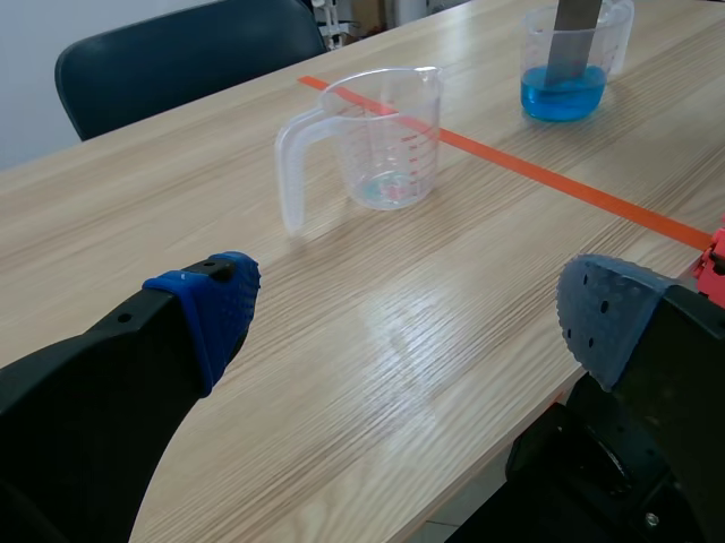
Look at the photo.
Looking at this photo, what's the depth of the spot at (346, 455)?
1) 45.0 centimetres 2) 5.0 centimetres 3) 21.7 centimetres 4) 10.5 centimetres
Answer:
3
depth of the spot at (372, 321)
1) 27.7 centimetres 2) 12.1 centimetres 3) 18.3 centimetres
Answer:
1
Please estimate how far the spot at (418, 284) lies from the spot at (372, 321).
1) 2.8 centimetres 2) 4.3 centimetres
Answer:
2
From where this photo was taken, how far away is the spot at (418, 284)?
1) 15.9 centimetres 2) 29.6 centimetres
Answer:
2
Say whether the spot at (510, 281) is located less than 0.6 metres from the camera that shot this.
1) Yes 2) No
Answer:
1
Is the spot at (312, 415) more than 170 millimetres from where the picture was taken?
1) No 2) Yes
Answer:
2
